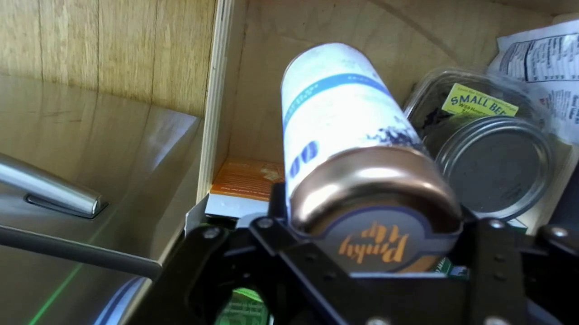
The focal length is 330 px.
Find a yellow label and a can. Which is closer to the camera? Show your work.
Yellow label: at (467, 100), depth ≈ 29.6 cm
Can: at (374, 209), depth ≈ 11.5 cm
Compare the depths: 11.5 < 29.6
Closer to the camera: can
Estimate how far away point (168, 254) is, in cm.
34.5
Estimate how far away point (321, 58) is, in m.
0.196
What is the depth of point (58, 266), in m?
0.291
